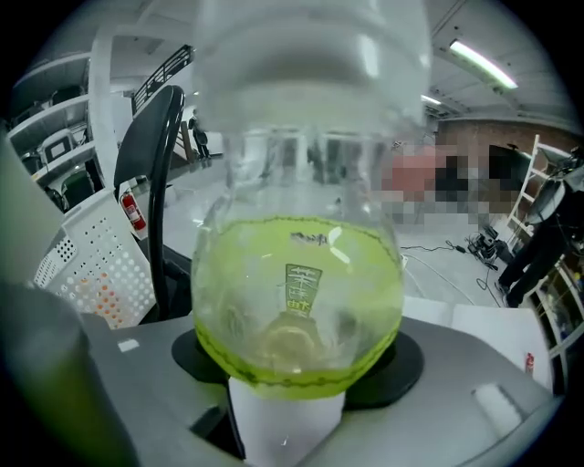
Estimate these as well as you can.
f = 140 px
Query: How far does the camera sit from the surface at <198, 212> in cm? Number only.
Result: 136.1
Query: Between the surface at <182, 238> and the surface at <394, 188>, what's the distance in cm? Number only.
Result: 205.0
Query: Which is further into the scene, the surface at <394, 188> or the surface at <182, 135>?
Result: surface at <182, 135>
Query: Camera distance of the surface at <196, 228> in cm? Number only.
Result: 112.7
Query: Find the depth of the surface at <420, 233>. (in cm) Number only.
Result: 109.0
